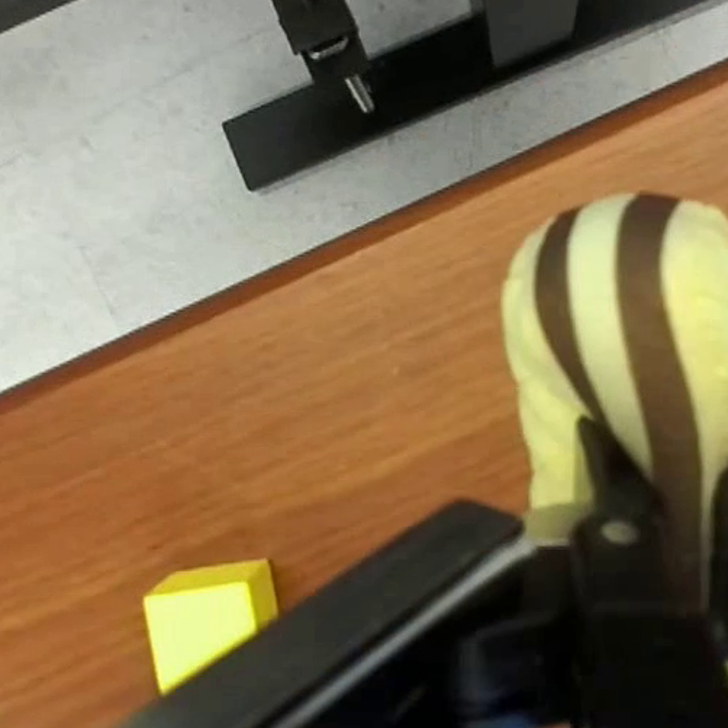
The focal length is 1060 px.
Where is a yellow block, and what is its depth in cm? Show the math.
Location: (209, 605)
Opposite edges: (151, 645), (269, 565)
Size in pixels = sqrt((269 - 151)^2 + (645 - 565)^2) = 143 px
Actual size ≈ 3.8 cm
Depth = focal length * actual size / size in pixels = 1060 * 3.8 / 143 = 28.2 cm
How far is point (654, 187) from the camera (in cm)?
30.5
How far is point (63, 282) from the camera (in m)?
1.10
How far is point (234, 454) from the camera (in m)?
0.32
